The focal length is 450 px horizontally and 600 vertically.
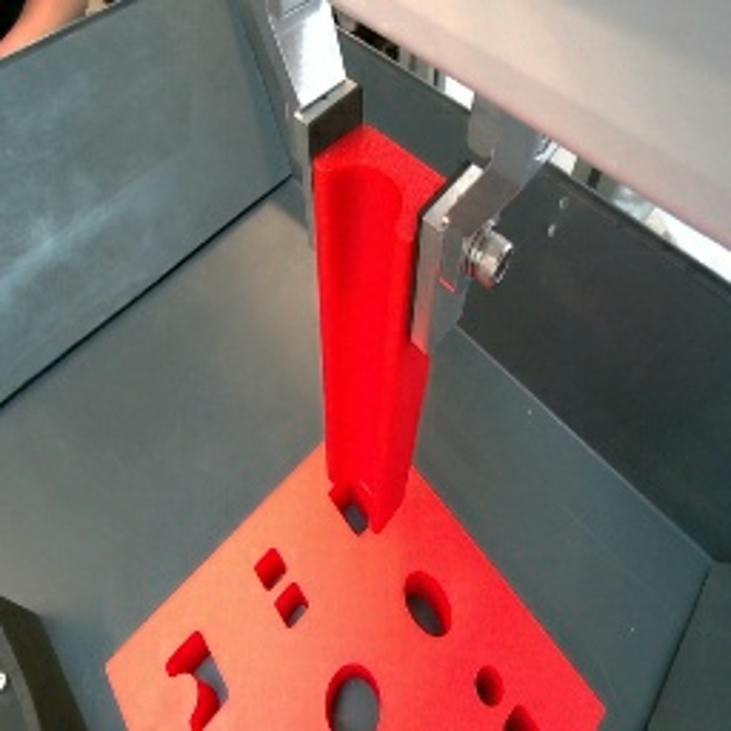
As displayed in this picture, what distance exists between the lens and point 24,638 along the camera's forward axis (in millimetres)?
308

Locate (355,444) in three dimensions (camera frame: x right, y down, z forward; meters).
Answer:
(-0.001, 0.027, 0.202)

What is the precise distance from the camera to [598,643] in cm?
33.6

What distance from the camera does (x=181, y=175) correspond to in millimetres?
512

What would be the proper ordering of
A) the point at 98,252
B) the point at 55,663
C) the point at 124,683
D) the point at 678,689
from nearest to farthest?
1. the point at 124,683
2. the point at 678,689
3. the point at 55,663
4. the point at 98,252

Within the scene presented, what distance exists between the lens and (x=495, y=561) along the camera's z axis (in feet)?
1.19

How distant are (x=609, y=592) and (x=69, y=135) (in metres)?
0.60

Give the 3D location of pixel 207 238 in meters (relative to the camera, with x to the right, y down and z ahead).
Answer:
(-0.178, -0.113, 0.526)

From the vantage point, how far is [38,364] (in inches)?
17.50

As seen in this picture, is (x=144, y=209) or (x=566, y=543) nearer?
(x=566, y=543)

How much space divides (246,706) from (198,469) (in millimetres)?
171

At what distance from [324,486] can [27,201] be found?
1.229 ft

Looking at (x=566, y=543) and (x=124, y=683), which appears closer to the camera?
(x=124, y=683)

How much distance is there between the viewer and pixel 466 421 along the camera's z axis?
42.1cm

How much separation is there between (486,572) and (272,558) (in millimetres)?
154

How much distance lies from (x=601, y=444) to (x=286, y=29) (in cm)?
38.6

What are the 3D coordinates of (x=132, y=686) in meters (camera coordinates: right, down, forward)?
(-0.144, 0.155, 0.284)

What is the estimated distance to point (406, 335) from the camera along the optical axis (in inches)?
5.54

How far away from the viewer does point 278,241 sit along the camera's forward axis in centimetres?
53.0

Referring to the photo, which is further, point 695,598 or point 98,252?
point 98,252

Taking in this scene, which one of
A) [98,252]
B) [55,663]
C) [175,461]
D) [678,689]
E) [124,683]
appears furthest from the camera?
[98,252]

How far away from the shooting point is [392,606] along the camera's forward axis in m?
0.30

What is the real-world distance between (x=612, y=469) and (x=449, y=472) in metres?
0.15
